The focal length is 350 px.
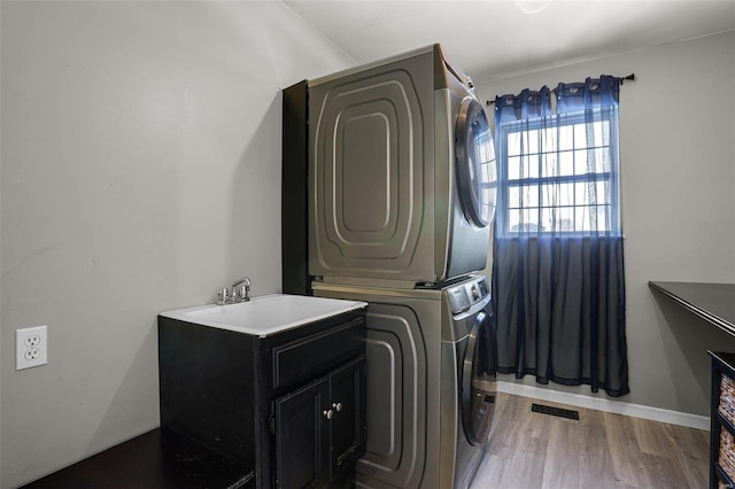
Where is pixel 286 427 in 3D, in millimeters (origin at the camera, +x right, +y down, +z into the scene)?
(-278, 630, 1201)

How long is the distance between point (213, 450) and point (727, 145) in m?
3.58

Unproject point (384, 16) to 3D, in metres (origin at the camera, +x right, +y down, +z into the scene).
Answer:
(0.11, -1.49, 2.29)

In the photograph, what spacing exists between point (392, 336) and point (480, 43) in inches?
89.8

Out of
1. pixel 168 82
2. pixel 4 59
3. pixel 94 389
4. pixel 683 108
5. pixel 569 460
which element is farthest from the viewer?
pixel 683 108

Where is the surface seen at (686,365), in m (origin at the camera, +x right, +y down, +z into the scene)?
(2.32, 0.88, 2.55)

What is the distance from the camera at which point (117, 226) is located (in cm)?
133

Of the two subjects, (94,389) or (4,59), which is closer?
(4,59)

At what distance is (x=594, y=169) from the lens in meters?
2.73

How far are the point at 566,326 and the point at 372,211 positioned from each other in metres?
2.02

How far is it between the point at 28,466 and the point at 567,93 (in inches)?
147

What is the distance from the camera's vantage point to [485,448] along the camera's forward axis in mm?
2168

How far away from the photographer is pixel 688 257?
2.54 meters

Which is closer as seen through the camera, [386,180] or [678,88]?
[386,180]

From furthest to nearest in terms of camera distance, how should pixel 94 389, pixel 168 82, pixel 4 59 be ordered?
pixel 168 82
pixel 94 389
pixel 4 59

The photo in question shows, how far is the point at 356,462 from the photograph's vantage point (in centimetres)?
172

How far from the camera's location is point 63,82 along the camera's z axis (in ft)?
3.89

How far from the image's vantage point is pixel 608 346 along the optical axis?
2689 millimetres

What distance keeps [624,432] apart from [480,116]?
2385mm

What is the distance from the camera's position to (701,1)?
7.00ft

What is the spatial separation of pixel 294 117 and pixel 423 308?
1.34 meters

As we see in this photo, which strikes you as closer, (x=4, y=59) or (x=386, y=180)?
(x=4, y=59)

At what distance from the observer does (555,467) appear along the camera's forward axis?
2.03m
